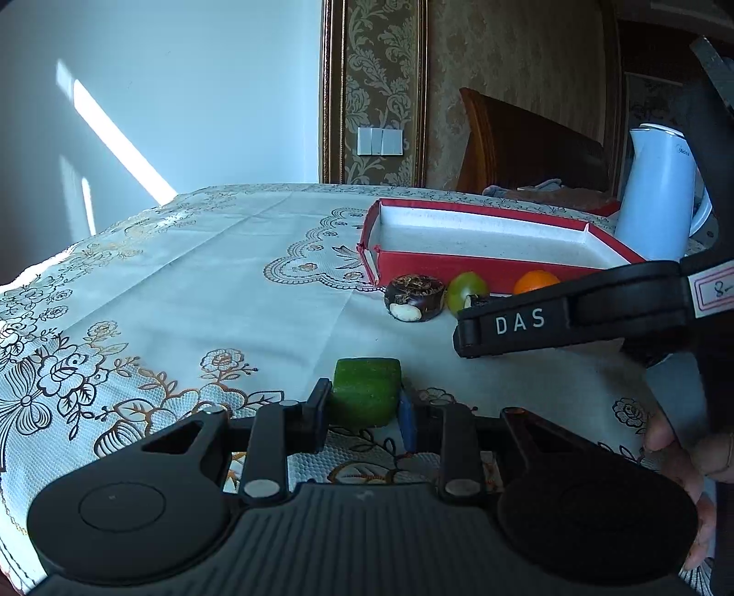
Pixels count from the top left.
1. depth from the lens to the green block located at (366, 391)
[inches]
about 5.4 inches
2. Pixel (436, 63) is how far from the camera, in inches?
about 41.1 inches
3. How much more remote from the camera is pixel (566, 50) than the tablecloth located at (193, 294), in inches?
about 46.8 inches
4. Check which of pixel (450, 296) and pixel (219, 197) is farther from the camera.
pixel (219, 197)
